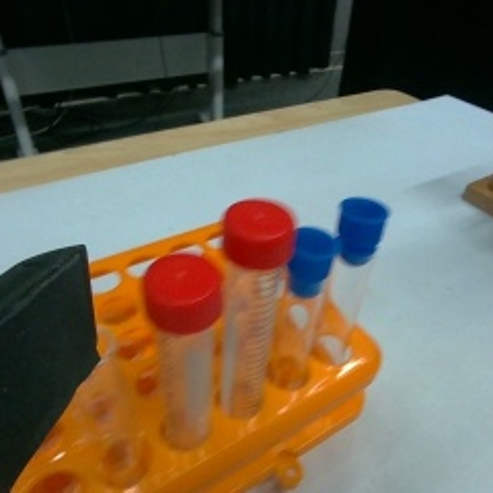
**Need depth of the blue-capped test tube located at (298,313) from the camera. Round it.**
Approx. 15 centimetres

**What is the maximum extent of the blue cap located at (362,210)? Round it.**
Approx. 2 centimetres

